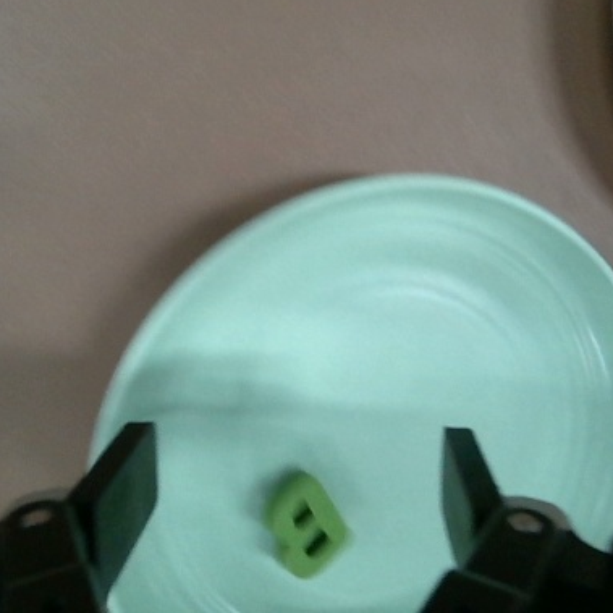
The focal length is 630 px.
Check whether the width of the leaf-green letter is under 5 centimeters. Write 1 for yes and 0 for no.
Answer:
1
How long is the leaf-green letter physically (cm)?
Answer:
Around 3.2 centimeters.
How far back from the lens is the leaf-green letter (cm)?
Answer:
Around 21.2 centimeters.
